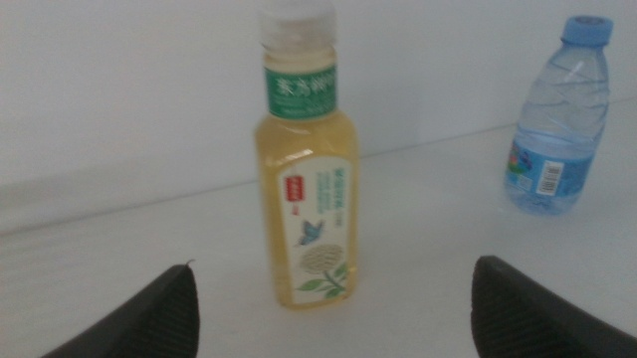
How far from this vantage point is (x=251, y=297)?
33.9cm

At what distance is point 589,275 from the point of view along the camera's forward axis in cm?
34.7

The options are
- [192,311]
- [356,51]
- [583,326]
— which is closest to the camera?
[583,326]

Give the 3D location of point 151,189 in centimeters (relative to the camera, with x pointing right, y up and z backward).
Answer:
(-16.3, -1.0, -44.3)

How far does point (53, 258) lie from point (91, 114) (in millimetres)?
124

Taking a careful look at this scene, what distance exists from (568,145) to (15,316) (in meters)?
0.439

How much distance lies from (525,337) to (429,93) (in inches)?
16.61

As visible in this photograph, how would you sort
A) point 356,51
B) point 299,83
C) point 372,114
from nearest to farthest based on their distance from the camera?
point 299,83 → point 356,51 → point 372,114

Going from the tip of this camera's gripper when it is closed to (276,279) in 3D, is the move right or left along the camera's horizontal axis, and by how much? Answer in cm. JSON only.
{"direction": "left", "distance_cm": 3.4}

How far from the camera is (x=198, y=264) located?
0.370 meters

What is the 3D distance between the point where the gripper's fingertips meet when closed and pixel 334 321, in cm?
21.1

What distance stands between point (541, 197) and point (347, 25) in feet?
0.746

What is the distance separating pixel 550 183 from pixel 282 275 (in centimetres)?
23.7

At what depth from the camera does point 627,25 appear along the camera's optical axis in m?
0.532

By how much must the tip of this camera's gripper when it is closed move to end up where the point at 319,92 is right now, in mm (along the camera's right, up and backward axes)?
(-3, 77, -118)

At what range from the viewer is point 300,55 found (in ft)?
0.734

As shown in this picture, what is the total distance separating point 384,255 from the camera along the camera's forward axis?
372 millimetres

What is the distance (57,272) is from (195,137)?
16.1 centimetres

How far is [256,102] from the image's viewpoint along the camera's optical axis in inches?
16.84

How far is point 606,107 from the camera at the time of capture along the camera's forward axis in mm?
349

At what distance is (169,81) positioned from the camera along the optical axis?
1.275 ft

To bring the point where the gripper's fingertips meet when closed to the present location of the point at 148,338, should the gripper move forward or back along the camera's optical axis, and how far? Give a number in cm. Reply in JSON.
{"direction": "back", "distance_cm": 2.9}

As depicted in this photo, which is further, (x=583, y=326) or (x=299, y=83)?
(x=299, y=83)

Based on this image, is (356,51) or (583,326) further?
(356,51)

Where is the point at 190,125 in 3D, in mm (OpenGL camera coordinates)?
(-118, 50, -418)

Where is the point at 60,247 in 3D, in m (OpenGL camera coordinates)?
(-0.223, -0.059, -0.391)

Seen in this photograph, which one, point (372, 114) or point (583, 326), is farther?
point (372, 114)
